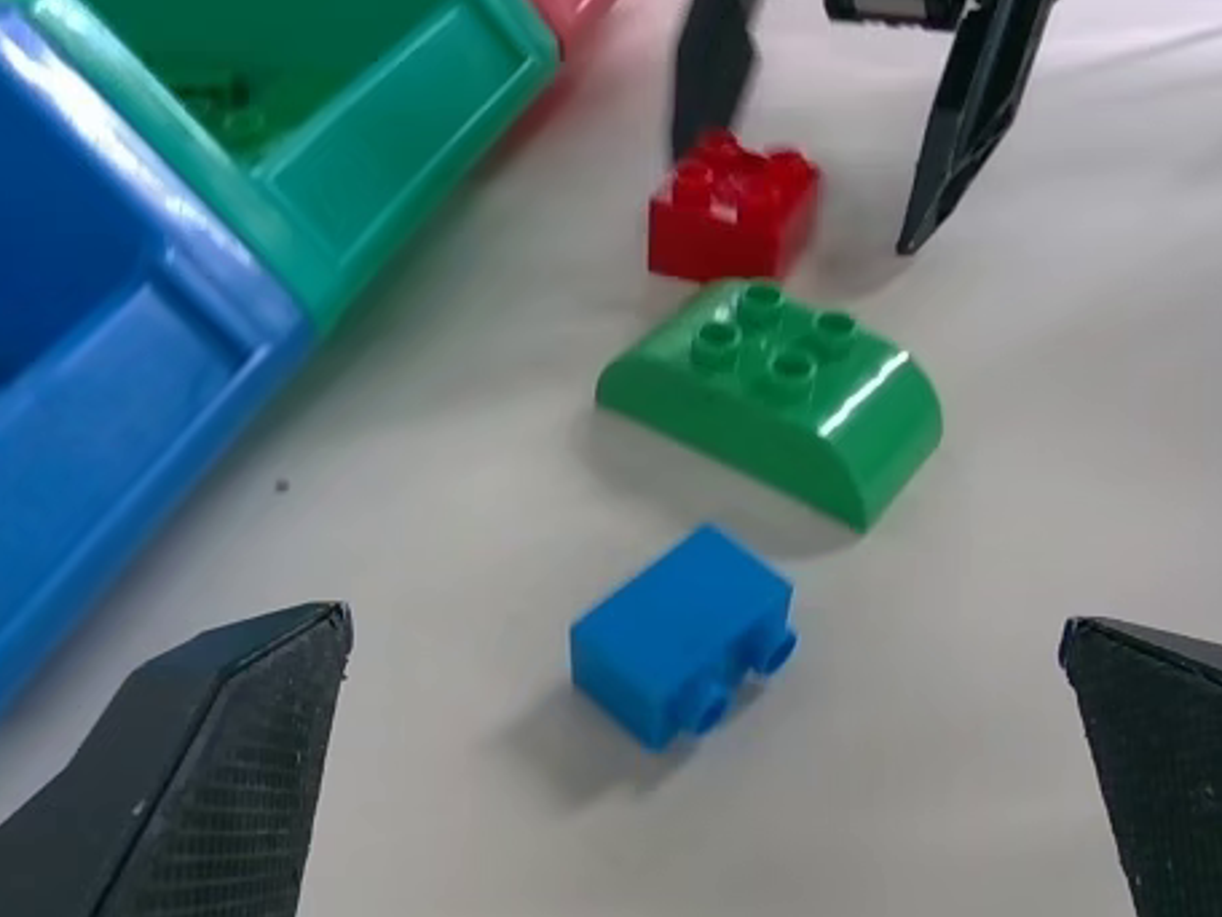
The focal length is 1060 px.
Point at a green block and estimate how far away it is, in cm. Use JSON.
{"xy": [775, 387], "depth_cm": 19.3}
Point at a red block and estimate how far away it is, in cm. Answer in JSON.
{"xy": [732, 213], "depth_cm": 23.8}
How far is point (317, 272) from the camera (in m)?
0.195
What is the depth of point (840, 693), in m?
0.168
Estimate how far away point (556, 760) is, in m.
0.162
